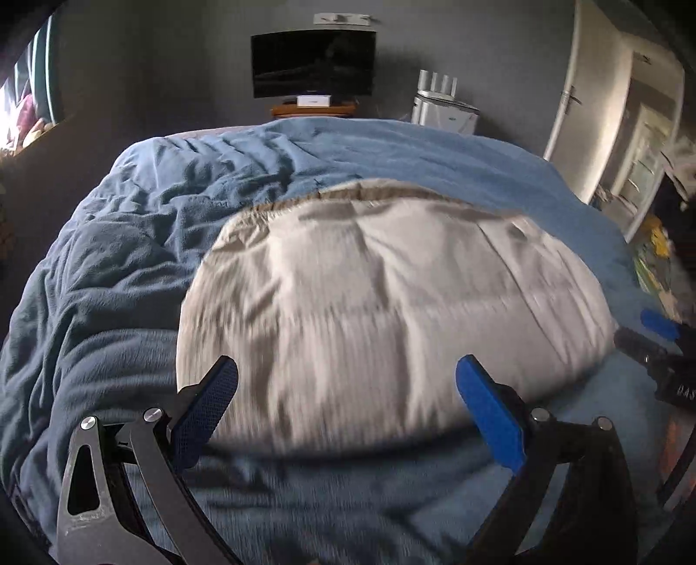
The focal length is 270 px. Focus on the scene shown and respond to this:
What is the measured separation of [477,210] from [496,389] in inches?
12.13

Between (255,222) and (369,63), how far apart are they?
4.827 ft

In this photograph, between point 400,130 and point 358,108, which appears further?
point 358,108

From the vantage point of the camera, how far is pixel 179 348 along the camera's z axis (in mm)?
191

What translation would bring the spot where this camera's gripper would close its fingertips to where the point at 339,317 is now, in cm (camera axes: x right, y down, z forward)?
(-0.6, -0.8, 8.7)

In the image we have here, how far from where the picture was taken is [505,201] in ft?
1.671

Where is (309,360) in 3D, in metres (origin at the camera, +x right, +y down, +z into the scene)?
(-0.029, 0.059, 0.201)

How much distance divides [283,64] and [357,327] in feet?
5.350

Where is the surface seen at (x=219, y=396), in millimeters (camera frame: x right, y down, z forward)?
(-50, 44, 89)

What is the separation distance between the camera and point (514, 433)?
5.9cm

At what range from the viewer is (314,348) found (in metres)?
0.205

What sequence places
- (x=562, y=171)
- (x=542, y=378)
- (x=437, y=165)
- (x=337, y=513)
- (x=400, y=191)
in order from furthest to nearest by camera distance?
(x=562, y=171) → (x=437, y=165) → (x=400, y=191) → (x=542, y=378) → (x=337, y=513)

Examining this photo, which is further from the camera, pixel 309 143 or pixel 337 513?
pixel 309 143

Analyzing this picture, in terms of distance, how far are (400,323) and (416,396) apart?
6.2 centimetres

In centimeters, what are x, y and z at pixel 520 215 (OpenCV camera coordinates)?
(32.5, -12.9, 41.6)

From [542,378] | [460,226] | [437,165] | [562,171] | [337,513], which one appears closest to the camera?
[337,513]

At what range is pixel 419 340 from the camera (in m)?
0.210

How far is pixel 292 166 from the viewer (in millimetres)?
548

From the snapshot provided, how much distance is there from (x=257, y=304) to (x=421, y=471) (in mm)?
220

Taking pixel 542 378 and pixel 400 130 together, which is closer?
pixel 542 378

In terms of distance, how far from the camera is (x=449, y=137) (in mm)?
641

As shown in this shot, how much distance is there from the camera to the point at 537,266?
0.278 meters

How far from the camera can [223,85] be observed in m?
1.261

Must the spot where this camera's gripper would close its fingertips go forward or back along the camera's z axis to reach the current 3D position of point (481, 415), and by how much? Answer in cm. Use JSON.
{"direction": "back", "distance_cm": 4.7}

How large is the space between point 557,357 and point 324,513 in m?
0.277

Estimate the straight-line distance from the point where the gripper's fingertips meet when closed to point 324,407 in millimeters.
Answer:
80

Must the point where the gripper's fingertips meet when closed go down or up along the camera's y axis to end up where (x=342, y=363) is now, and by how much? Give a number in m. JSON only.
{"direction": "down", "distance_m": 0.026}
